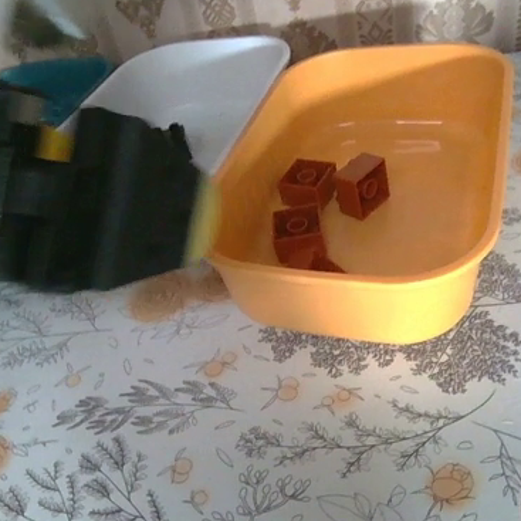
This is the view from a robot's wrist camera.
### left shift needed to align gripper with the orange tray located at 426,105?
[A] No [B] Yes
[A]

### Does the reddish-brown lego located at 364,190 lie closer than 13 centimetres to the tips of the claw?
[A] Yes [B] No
[B]

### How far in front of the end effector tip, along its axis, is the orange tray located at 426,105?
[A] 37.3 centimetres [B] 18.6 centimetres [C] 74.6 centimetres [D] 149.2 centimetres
[A]

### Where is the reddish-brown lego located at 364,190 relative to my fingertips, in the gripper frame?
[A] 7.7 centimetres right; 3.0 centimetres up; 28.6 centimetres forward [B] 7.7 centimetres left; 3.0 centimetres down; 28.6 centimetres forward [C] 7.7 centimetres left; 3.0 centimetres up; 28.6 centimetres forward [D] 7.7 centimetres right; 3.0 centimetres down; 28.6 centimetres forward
[D]

